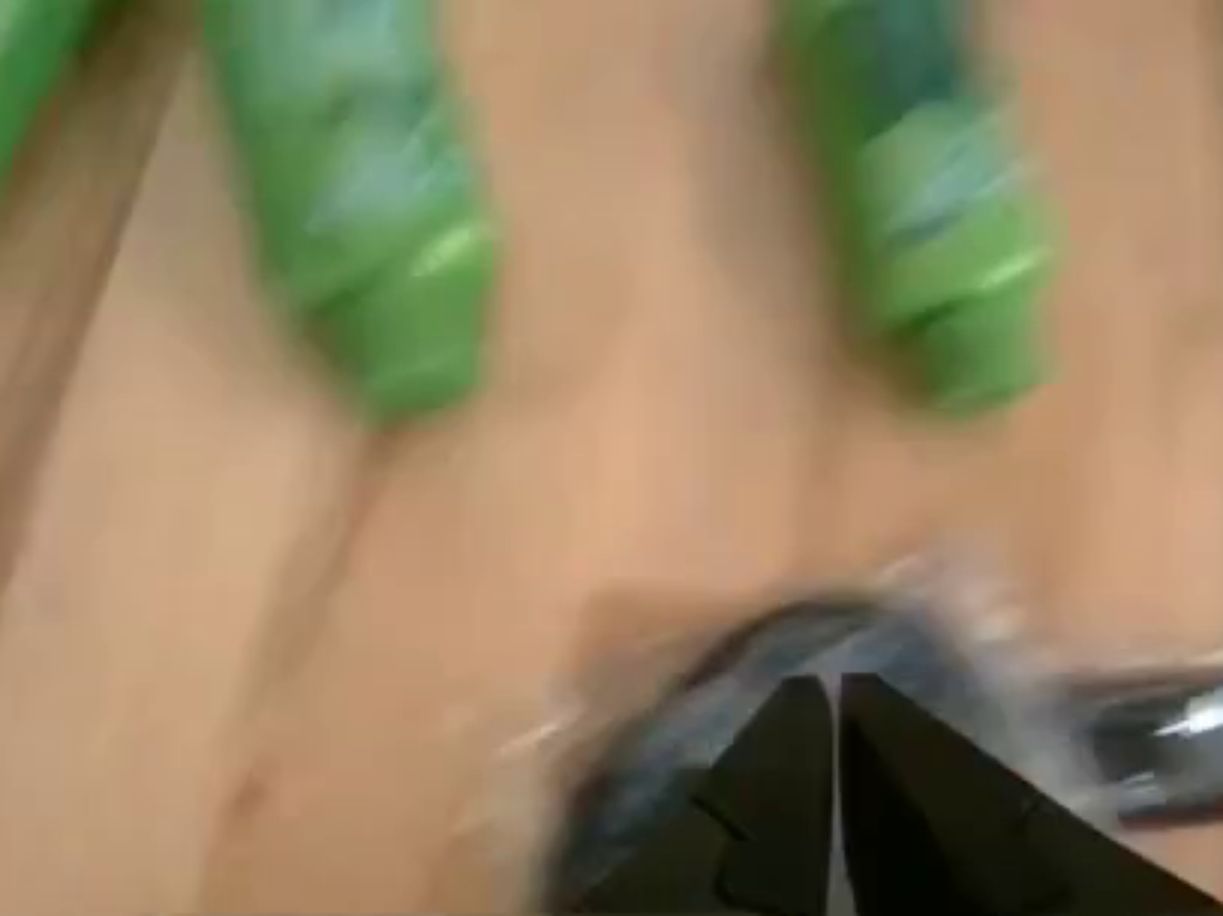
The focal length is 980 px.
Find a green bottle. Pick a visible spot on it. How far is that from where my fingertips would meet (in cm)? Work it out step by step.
Where the fingertips would meet: at (846, 708), depth ≈ 10.9 cm
Green bottle: at (356, 166), depth ≈ 15.1 cm
Forward = object depth − fingertip depth = 15.1 − 10.9 = 4.2 cm
Right of the fingertips ≈ -7.2 cm
Down from the fingertips ≈ -7.7 cm
Straight-line distance = √(forward² + right² + down²) = √(4.2² + (-7.2)² + (-7.7)²) = 11.3 cm
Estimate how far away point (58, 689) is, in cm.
14.7
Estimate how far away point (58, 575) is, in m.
0.15
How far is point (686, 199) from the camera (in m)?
0.19
